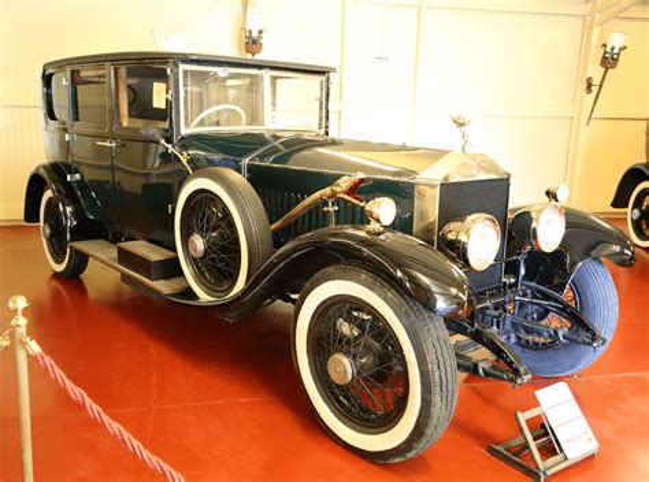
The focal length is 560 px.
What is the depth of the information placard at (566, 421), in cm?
230.5
